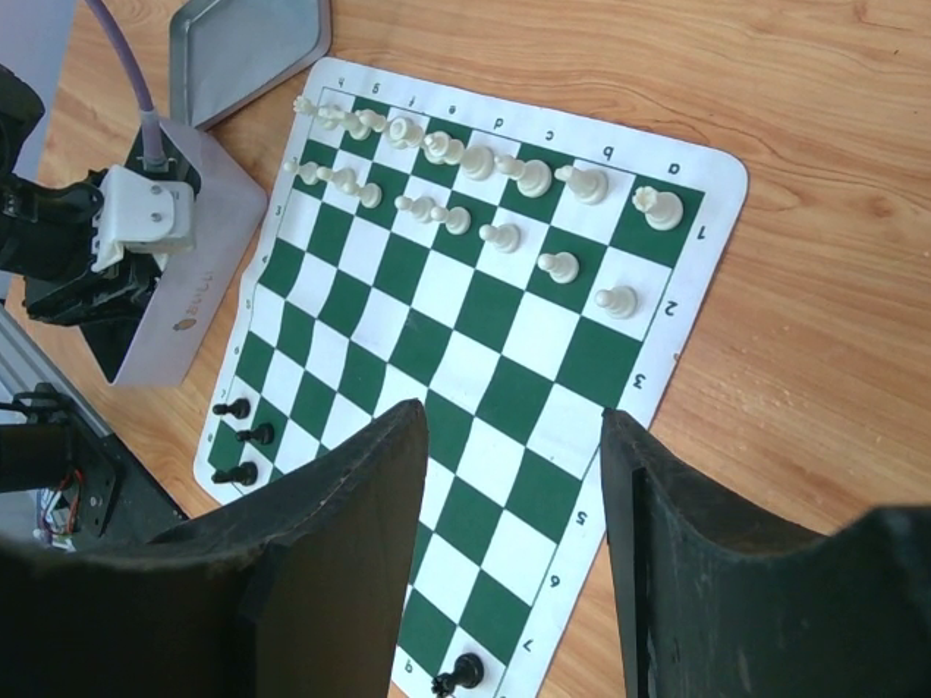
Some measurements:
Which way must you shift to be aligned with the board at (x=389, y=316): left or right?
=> left
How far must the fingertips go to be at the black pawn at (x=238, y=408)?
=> 37.7 cm
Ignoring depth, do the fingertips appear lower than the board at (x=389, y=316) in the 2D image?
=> yes
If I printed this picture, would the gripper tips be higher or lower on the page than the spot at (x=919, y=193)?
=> lower
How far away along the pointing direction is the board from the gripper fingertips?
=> 18.0 cm
